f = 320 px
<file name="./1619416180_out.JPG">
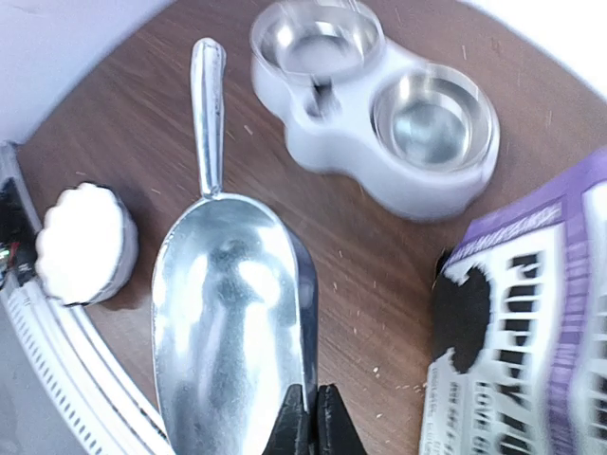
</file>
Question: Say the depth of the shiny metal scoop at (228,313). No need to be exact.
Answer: about 0.11 m

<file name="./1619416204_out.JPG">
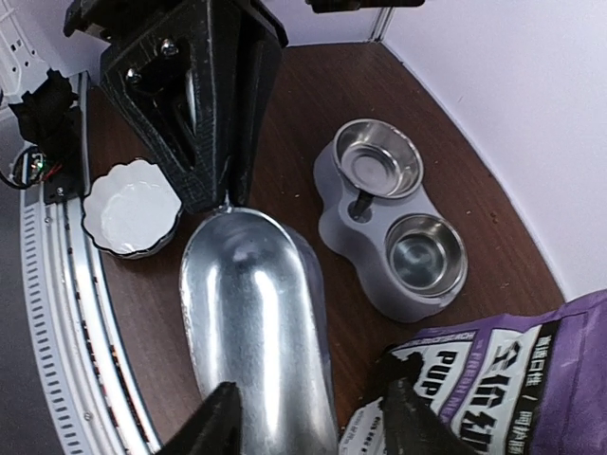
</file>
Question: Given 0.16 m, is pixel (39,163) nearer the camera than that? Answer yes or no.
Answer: no

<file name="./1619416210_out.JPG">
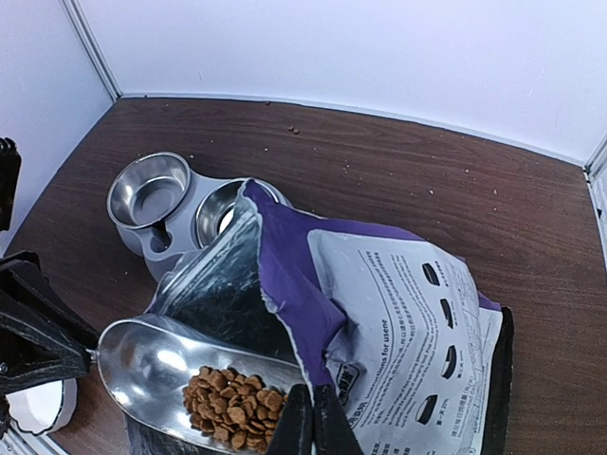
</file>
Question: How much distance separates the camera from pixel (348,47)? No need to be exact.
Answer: about 0.50 m

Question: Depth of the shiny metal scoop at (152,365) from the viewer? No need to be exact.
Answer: about 0.13 m

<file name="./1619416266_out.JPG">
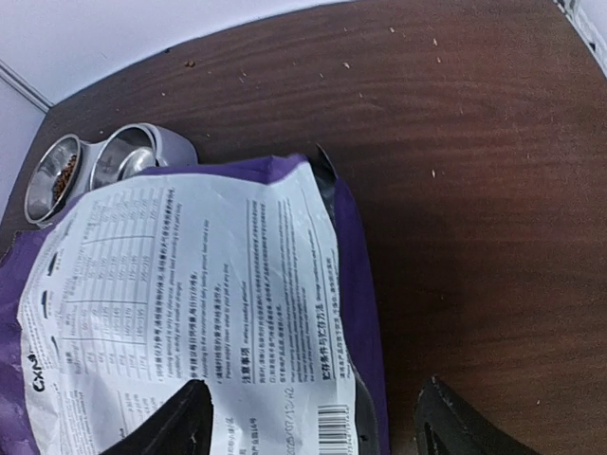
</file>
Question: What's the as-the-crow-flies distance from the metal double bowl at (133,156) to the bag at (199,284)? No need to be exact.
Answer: about 0.27 m

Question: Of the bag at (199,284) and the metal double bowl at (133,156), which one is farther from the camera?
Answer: the metal double bowl

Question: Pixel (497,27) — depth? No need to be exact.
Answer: about 0.31 m

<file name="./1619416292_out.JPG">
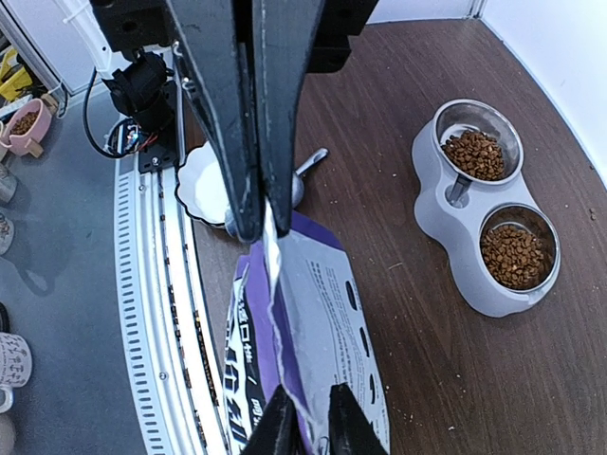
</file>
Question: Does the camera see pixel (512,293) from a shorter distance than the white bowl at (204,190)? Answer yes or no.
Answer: yes

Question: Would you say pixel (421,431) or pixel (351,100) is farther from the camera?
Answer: pixel (351,100)

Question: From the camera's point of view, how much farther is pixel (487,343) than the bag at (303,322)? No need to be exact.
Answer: about 0.23 m

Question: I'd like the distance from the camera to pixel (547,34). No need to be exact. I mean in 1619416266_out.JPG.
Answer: about 0.28 m

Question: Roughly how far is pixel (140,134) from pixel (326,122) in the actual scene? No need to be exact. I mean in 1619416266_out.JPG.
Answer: about 0.21 m

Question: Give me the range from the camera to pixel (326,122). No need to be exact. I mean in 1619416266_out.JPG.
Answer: about 0.31 m

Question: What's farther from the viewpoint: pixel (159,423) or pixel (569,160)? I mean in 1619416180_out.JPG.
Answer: pixel (569,160)

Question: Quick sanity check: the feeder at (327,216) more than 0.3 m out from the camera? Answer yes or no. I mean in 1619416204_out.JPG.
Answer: yes

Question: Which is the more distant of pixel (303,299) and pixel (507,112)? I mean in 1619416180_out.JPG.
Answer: pixel (507,112)

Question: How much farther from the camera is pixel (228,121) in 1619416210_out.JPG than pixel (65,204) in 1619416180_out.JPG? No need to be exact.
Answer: 0.29 m

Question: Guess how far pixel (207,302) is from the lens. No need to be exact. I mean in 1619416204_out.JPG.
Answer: about 0.11 m

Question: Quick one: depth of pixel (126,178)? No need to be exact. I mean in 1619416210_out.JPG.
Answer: about 0.45 m

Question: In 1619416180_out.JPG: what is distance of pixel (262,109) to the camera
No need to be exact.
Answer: about 0.36 m

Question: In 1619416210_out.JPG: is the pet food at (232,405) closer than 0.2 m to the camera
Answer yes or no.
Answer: yes

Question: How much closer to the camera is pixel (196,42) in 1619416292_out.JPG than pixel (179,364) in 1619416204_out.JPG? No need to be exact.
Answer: 0.26 m

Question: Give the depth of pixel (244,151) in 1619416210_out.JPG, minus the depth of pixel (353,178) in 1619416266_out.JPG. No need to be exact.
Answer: 0.26 m

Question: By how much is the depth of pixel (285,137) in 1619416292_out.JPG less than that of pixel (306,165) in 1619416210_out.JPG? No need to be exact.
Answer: 0.43 m

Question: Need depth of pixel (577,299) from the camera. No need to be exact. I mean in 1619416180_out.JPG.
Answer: about 0.09 m

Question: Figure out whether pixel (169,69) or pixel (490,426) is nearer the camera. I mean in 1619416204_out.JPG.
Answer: pixel (169,69)

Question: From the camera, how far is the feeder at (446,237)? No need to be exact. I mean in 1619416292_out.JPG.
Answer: about 0.38 m

